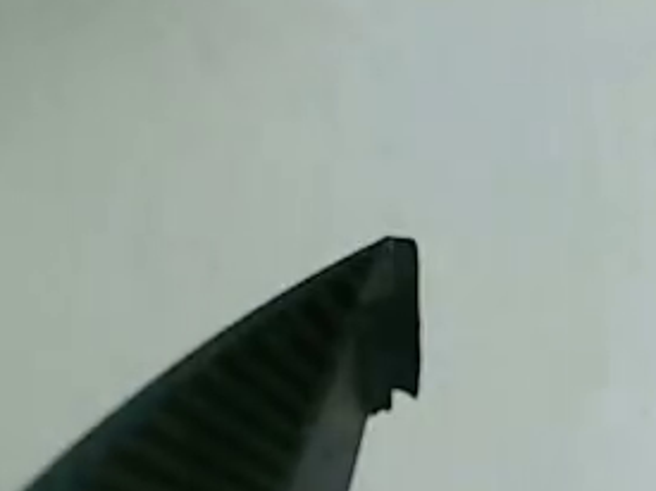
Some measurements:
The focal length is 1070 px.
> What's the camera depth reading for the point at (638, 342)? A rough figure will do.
28 cm.
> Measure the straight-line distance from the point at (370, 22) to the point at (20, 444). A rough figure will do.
13 cm.
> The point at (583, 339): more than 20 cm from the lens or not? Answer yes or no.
Yes.
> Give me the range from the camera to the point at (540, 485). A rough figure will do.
28 cm.
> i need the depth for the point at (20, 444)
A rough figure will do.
28 cm.
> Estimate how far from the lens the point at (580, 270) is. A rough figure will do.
28 cm.
